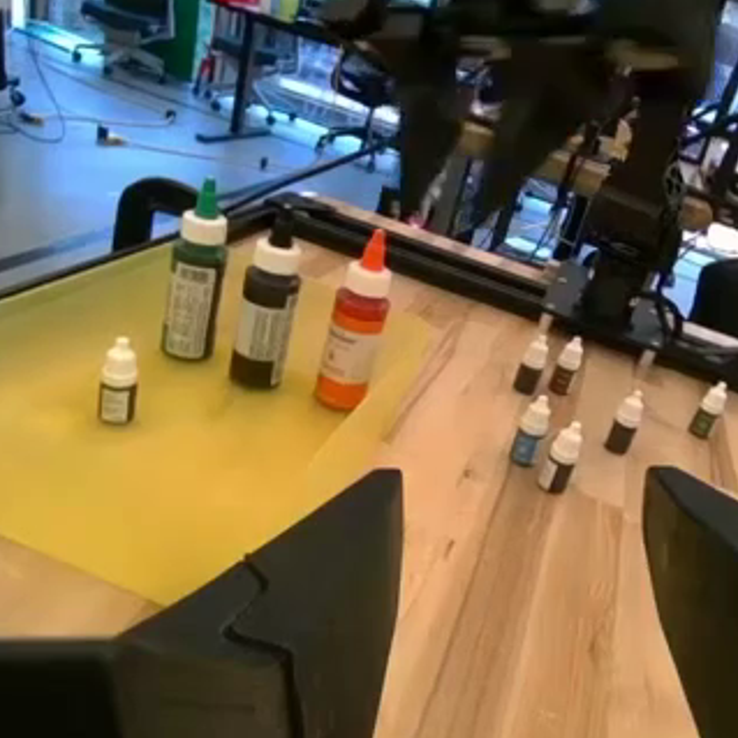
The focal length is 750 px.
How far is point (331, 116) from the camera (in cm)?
458.5
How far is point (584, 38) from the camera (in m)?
0.300
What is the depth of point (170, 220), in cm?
70.6
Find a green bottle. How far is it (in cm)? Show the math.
Pixel: (195, 276)
Endpoints: (187, 359), (207, 178)
Span in pixels = √((207 - 187)² + (359 - 178)²) = 182 px
True span ≈ 11.8 cm
Distance = focal length · true span / span in pixels = 750 · 11.8 / 182 = 48.6 cm
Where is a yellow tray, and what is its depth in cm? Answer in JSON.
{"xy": [149, 498], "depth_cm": 29.1}
